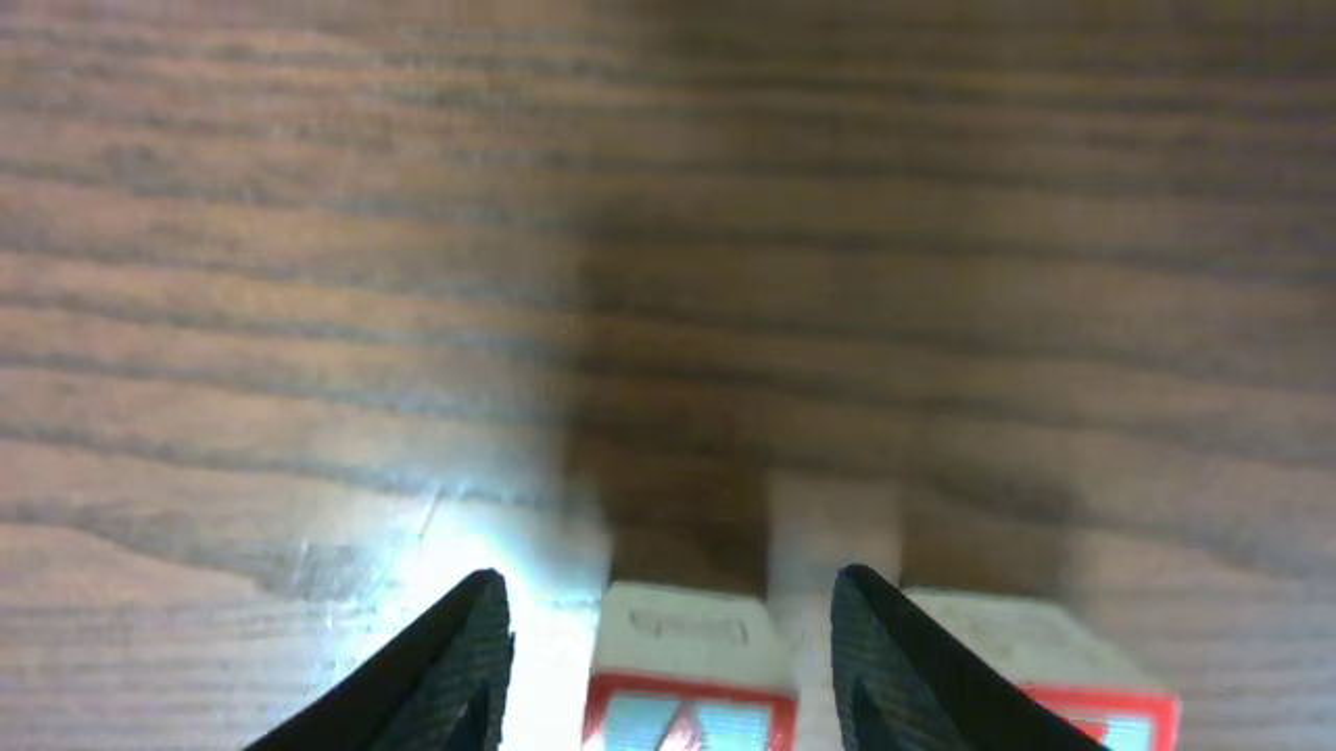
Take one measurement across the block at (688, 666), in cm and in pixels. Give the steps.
True span ≈ 2.9 cm
Edges: (593, 666), (790, 666)
Span in pixels = 790 - 593 = 197 px
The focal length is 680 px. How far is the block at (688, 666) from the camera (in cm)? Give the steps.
Depth = focal length · true span / span in pixels = 680 · 2.9 / 197 = 10.0 cm
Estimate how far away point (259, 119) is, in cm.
11.5
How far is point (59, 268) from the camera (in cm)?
11.7
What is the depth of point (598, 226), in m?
0.12
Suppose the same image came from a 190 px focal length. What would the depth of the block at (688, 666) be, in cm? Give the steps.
Depth = focal length · true span / span in pixels = 190 · 2.9 / 197 = 2.8 cm
